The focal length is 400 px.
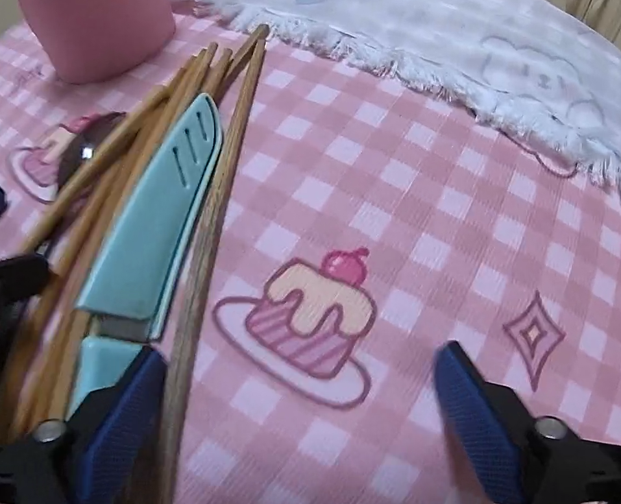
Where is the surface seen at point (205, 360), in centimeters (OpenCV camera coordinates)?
(-3.2, 3.4, 11.8)

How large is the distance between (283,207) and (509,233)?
0.085 meters

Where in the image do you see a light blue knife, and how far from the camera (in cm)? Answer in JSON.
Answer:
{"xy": [162, 219], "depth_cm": 12.6}

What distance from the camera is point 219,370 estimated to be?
117 mm

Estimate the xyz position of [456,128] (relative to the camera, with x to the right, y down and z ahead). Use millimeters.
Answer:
(64, -53, 161)

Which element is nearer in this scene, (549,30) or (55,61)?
(55,61)

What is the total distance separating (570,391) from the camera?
0.360 ft

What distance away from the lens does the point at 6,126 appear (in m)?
0.170

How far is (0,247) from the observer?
5.34 inches

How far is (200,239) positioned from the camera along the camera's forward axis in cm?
13.5

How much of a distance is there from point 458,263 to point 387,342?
1.50 inches

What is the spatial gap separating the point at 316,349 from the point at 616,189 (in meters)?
0.155

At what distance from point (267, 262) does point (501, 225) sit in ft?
0.288

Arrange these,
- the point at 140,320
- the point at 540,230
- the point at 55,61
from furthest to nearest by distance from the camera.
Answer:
the point at 55,61, the point at 540,230, the point at 140,320

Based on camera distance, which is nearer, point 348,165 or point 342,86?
point 348,165

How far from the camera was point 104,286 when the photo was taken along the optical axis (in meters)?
0.108

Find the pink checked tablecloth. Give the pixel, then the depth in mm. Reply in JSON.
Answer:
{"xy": [428, 232], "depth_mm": 138}

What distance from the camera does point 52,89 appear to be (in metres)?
0.181

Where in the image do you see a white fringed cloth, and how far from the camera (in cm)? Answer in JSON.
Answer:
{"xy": [493, 37], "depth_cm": 19.1}

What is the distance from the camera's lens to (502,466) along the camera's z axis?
0.070m

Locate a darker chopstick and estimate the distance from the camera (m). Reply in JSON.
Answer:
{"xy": [201, 264], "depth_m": 0.130}
